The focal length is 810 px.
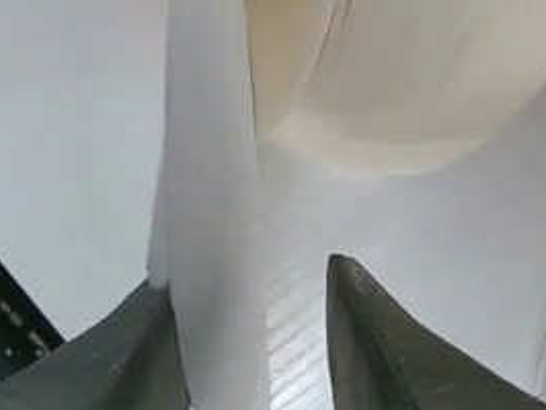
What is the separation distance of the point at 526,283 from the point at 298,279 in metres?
0.066

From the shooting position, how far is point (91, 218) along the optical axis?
0.199m

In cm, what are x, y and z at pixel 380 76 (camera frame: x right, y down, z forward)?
(2.0, -2.3, 14.6)

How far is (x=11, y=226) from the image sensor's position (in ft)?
0.641

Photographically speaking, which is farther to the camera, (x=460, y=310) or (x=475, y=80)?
(x=460, y=310)

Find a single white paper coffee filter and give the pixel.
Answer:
[206, 101]

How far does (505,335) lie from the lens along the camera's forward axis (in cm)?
22.7

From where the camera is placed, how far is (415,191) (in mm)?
218

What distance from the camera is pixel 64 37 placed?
7.65 inches

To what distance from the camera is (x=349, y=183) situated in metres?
0.213

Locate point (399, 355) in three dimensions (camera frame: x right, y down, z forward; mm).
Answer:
(15, 18, 96)

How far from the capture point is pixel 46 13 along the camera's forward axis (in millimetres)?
193

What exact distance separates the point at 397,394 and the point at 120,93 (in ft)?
0.439

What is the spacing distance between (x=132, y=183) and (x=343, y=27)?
84mm

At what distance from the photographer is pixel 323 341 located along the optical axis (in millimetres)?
216

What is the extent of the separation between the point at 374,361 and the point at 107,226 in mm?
119
